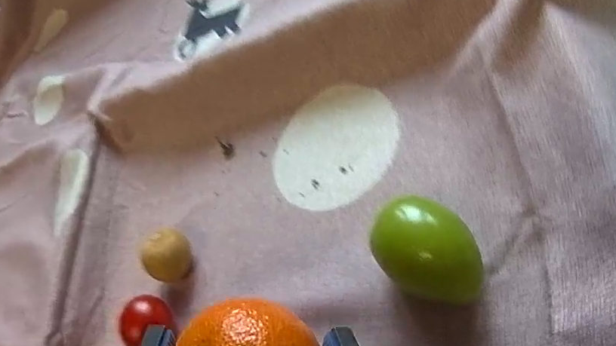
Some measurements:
Moving the green fruit at 423,245 away from the photo's centre by pulling: which side is the puller on, right or left?

right

To carry something from the yellow fruit at 167,249 over to the green fruit at 423,245, which direction in the camera image does the arm travel, right or left?

right

